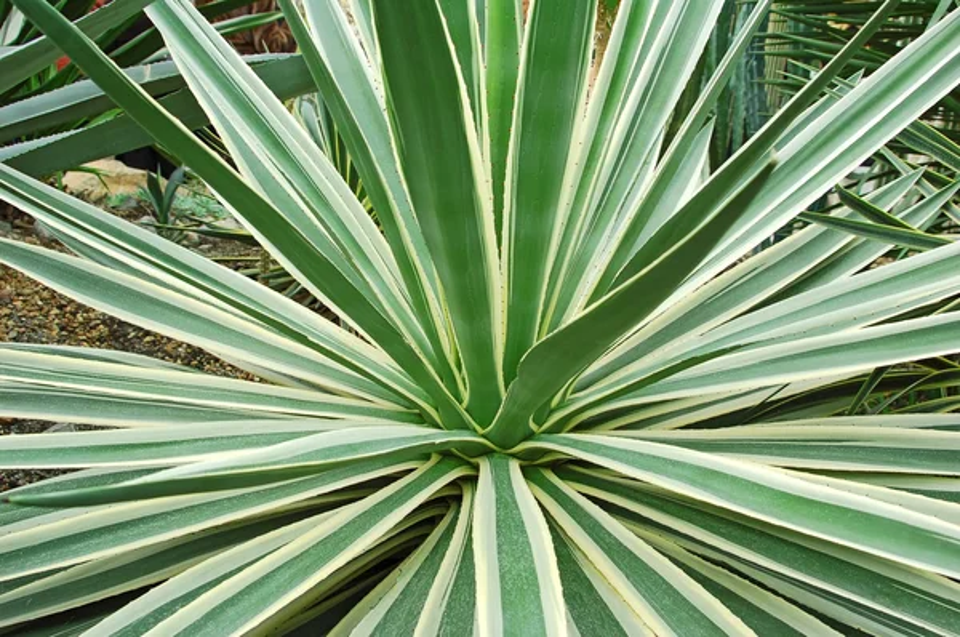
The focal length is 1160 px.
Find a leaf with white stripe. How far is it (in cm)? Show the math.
Pixel: (277, 464)
Opposite edges: (15, 500), (482, 439)
Apparent size = sqrt((482 - 15)^2 + (500 - 439)^2) = 471 px
Physical size: about 75.0 cm
Distance = focal length * physical size / apparent size = 1160 * 75.0 / 471 = 184.7 cm
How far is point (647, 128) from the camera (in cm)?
228.0
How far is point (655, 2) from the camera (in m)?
2.336
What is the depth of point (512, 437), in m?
2.084
